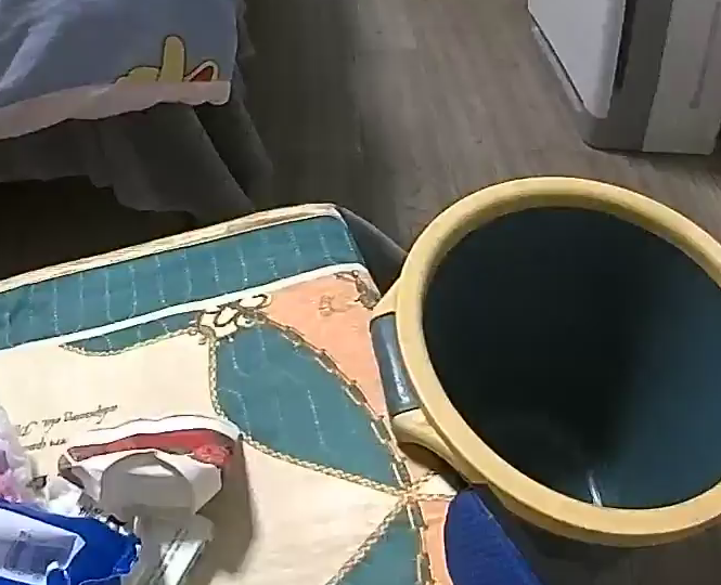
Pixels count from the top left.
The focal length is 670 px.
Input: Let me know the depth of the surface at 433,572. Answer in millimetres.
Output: Approximately 311 mm
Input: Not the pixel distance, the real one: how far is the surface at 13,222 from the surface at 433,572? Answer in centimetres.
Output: Approximately 76.6 cm
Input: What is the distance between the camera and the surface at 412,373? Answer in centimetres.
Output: Approximately 35.2 cm
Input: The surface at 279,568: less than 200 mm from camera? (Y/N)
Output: N
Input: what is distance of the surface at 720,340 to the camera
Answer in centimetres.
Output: Approximately 42.2 cm
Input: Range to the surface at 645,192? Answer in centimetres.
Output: Approximately 87.9 cm
